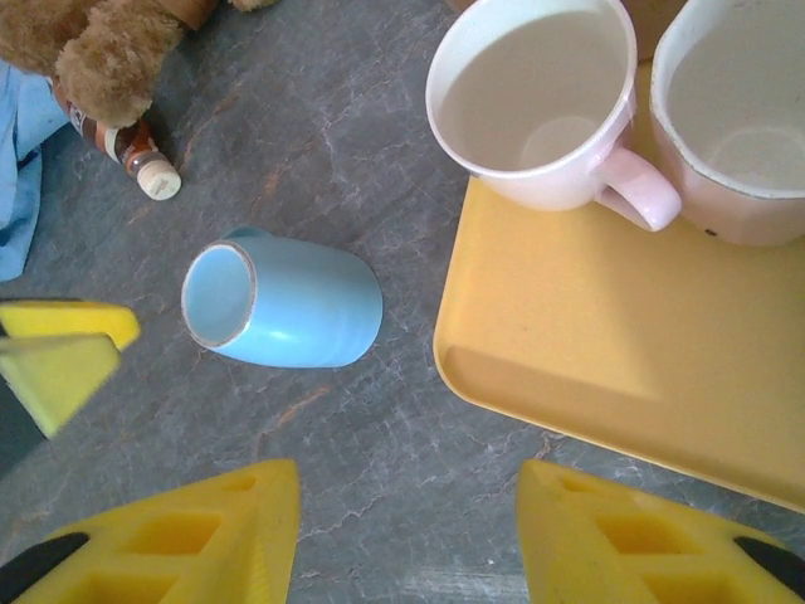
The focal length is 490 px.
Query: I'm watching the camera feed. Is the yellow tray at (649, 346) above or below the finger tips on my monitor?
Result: The yellow tray at (649, 346) appears above the finger tips in the image.
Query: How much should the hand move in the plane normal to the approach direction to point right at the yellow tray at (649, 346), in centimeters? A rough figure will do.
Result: The gripper should go 12 centimeters to the right and 6 centimeters down.
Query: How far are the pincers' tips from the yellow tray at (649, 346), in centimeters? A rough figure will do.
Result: 20 centimeters, roughly.
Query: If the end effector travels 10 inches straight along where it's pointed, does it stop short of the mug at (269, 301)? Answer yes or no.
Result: no
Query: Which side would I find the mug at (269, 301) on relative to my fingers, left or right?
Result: Going by the photo, left.
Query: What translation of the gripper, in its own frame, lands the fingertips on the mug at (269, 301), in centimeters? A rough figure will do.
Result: Measured from the fingertips in gripper coordinates, the mug at (269, 301) lies 7 centimeters to the left, 4 centimeters down and 16 centimeters forward.
